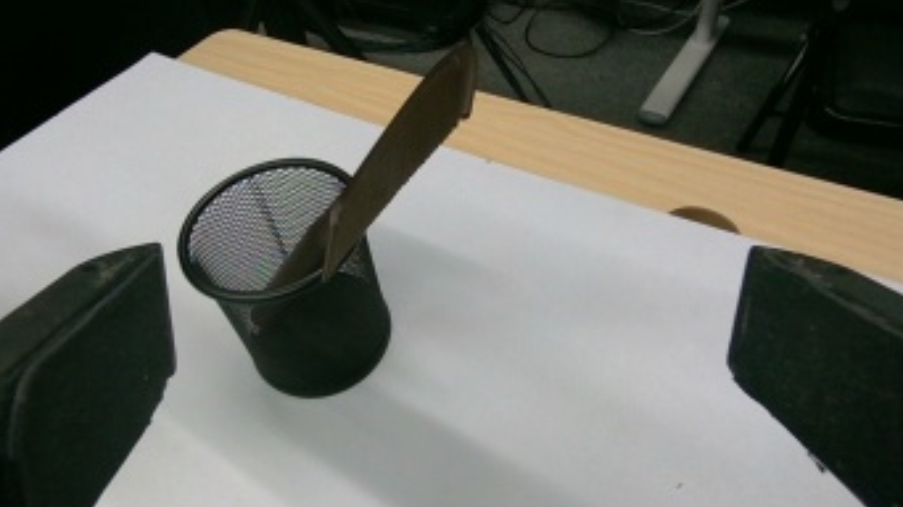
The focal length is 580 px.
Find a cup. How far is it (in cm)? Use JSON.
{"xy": [310, 326], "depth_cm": 26.4}
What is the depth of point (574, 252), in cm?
35.2
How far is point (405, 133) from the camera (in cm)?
20.6
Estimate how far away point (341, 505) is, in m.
0.27
